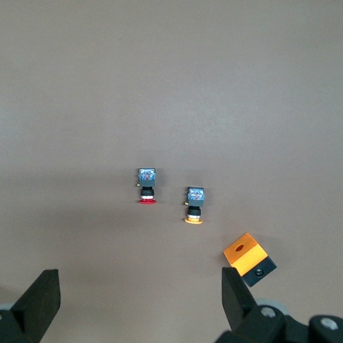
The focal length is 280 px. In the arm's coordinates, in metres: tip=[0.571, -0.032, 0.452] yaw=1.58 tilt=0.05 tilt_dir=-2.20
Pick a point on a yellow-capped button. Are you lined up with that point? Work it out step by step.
Yellow-capped button: at (195, 206)
Going straight down, the gripper lands at: (160, 181)
Error right in the image ~ 0.077 m
Error up in the image ~ -0.053 m
Image right, in the arm's axes = (cos(yaw), sin(yaw)) = (cos(1.58), sin(1.58)) = (-0.009, 1.000)
Image up, in the arm's axes = (-sin(yaw), cos(yaw)) = (-1.000, -0.009)
Move = error right * image right + error up * image up = 0.077 * (-0.009, 1.000) + (-0.053) * (-1.000, -0.009) = (0.052, 0.077) m
Goal = tip + move = (0.571, -0.032) + (0.052, 0.077) = (0.623, 0.045) m
Length of the move = sqrt(0.052**2 + 0.077**2) = 0.093 m
Lined up (within 0.02 m)? 0.093 >= 0.02, so no
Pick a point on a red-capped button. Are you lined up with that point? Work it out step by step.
Red-capped button: at (147, 187)
Going straight down, the gripper lands at: (160, 181)
Error right in the image ~ -0.027 m
Error up in the image ~ -0.011 m
Image right, in the arm's axes = (cos(yaw), sin(yaw)) = (cos(1.58), sin(1.58)) = (-0.009, 1.000)
Image up, in the arm's axes = (-sin(yaw), cos(yaw)) = (-1.000, -0.009)
Move = error right * image right + error up * image up = -0.027 * (-0.009, 1.000) + (-0.011) * (-1.000, -0.009) = (0.011, -0.027) m
Goal = tip + move = (0.571, -0.032) + (0.011, -0.027) = (0.582, -0.059) m
Length of the move = sqrt(0.011**2 + (-0.027)**2) = 0.029 m
Lined up (within 0.02 m)? 0.029 >= 0.02, so no
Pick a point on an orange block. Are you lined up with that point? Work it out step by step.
Orange block: at (248, 257)
Going straight down, the gripper lands at: (160, 181)
Error right in the image ~ 0.178 m
Error up in the image ~ -0.147 m
Image right, in the arm's axes = (cos(yaw), sin(yaw)) = (cos(1.58), sin(1.58)) = (-0.009, 1.000)
Image up, in the arm's axes = (-sin(yaw), cos(yaw)) = (-1.000, -0.009)
Move = error right * image right + error up * image up = 0.178 * (-0.009, 1.000) + (-0.147) * (-1.000, -0.009) = (0.145, 0.179) m
Goal = tip + move = (0.571, -0.032) + (0.145, 0.179) = (0.716, 0.147) m
Length of the move = sqrt(0.145**2 + 0.179**2) = 0.230 m
Lined up (within 0.02 m)? 0.230 >= 0.02, so no
